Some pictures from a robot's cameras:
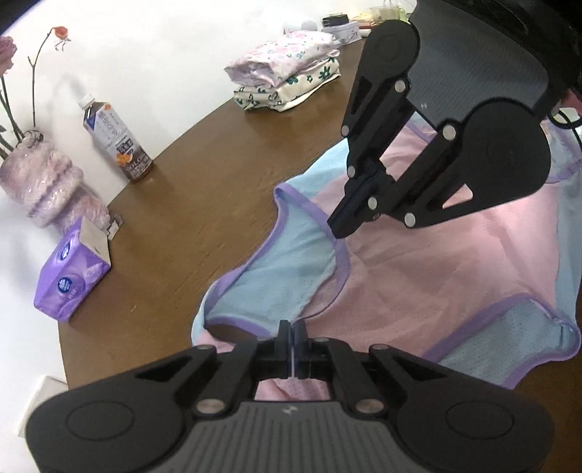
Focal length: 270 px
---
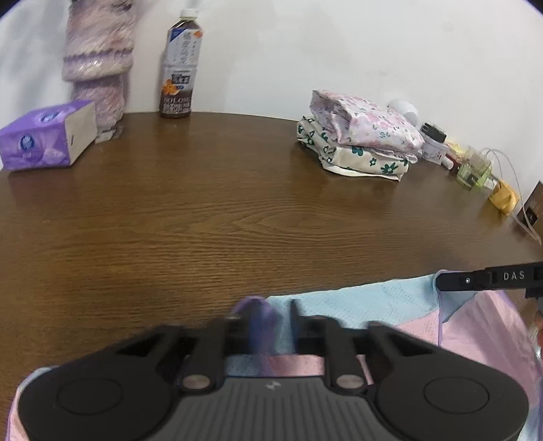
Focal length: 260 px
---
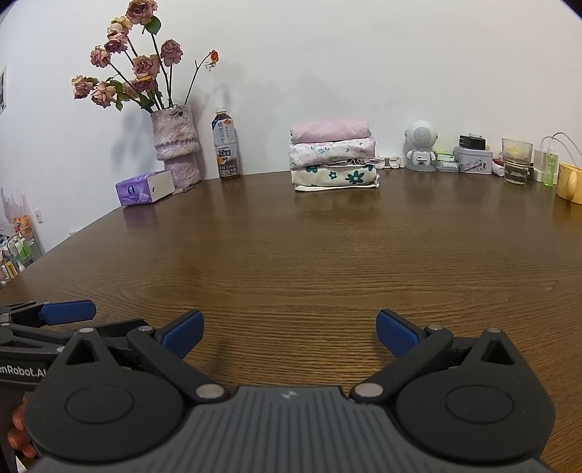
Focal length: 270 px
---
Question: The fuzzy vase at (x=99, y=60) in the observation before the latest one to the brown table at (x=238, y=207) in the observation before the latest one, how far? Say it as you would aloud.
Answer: Thirteen inches

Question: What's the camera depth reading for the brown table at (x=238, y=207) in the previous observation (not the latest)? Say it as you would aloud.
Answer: Eleven inches

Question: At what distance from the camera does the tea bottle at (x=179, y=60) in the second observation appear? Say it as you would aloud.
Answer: Fourteen inches

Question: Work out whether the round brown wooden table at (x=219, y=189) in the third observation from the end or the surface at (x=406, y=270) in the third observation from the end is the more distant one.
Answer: The round brown wooden table at (x=219, y=189) in the third observation from the end

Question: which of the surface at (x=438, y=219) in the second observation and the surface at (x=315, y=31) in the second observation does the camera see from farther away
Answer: The surface at (x=315, y=31) in the second observation

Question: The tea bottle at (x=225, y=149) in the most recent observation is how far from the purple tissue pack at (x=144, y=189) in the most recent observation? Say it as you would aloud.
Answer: Ten inches

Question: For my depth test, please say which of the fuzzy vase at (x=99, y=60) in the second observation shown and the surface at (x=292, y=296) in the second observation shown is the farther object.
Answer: The fuzzy vase at (x=99, y=60) in the second observation shown

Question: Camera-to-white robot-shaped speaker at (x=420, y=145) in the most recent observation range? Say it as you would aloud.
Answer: Twenty-four inches

